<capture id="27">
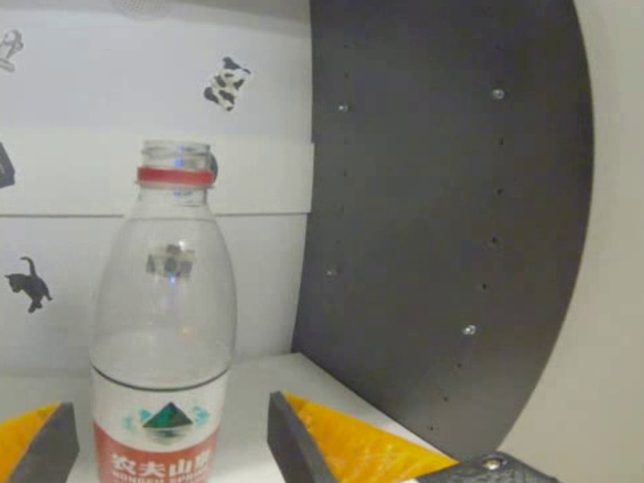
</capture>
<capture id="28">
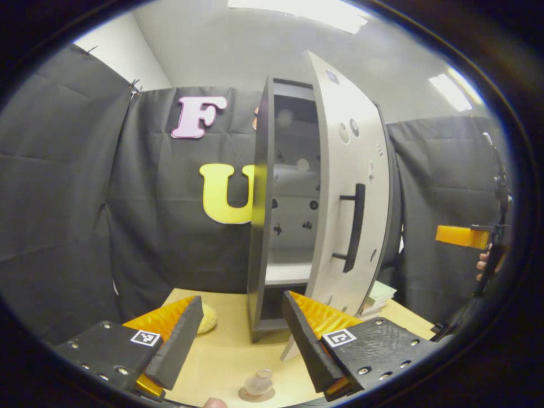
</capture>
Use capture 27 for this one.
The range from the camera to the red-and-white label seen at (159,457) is 15.7 cm.
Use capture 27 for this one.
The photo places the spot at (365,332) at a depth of 35.4 cm.
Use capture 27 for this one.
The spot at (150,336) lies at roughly 14.5 cm from the camera.
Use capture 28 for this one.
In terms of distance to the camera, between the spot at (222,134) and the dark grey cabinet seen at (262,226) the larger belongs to the spot at (222,134).
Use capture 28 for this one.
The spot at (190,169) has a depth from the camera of 79.3 cm.
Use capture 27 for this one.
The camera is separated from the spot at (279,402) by 14.7 cm.
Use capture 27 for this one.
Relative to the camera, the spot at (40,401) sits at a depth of 26.7 cm.
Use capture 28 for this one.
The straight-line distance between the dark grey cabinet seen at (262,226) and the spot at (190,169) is 57.3 cm.
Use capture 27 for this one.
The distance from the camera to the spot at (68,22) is 25.8 cm.
